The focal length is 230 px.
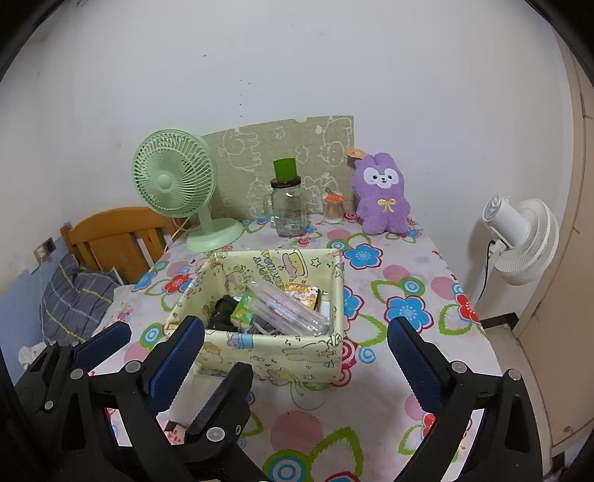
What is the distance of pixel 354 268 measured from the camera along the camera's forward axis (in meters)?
0.43

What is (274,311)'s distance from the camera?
0.867 feet

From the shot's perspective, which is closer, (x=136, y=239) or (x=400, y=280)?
(x=400, y=280)

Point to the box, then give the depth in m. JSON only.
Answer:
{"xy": [267, 348], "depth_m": 0.205}

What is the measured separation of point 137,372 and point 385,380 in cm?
26.4

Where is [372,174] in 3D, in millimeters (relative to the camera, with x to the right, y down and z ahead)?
(191, -197, 516)

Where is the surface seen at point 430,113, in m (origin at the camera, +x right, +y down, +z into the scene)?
(0.378, -0.396, 0.468)

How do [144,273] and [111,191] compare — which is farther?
[144,273]

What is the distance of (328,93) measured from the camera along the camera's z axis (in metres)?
0.49

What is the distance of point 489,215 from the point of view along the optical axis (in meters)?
0.48

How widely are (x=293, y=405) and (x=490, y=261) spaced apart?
2.285 feet

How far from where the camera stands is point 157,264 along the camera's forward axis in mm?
537

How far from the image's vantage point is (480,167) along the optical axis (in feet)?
1.69

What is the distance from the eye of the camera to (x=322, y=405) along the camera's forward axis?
221 millimetres

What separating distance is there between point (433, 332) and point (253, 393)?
0.26m

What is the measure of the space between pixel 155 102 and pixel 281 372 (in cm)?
79.4

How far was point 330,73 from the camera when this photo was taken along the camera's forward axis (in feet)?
1.48

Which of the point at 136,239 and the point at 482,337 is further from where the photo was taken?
the point at 136,239
